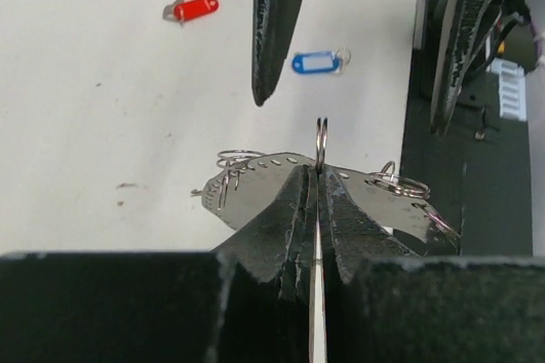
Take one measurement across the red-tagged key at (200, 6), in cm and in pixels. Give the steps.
Real size ≈ 4.7 cm
Edges: (174, 15), (217, 1)
Size in the image = √((217 - 174)² + (15 - 1)²) = 45 px
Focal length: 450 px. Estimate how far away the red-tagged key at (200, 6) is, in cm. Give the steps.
Depth = focal length · real size / size in the image = 450 · 4.7 / 45 = 47.0 cm
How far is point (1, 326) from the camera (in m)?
0.031
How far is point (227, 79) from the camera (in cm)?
43.6
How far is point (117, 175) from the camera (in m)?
0.381
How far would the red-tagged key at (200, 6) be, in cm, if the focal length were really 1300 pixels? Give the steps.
Depth = focal length · real size / size in the image = 1300 · 4.7 / 45 = 135.8 cm
